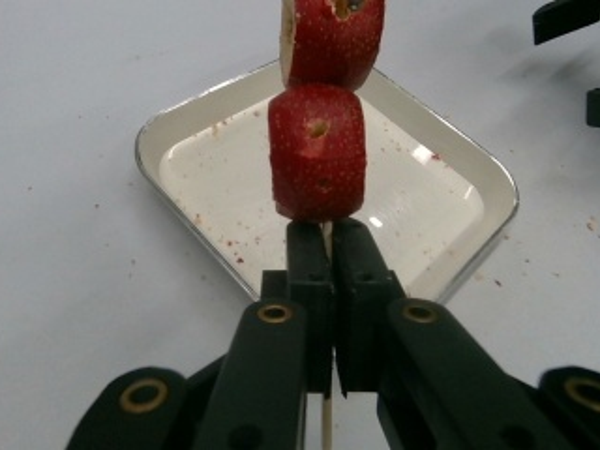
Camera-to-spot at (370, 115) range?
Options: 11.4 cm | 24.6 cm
24.6 cm

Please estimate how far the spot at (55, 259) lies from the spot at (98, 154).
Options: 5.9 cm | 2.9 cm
5.9 cm

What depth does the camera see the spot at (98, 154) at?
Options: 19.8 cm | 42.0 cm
19.8 cm

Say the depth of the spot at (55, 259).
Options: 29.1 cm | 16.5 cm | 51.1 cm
16.5 cm

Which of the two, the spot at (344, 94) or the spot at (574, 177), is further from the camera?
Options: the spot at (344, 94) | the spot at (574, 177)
the spot at (574, 177)

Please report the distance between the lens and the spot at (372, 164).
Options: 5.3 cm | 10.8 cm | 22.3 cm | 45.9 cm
22.3 cm

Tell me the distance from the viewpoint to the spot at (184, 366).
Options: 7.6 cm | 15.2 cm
15.2 cm

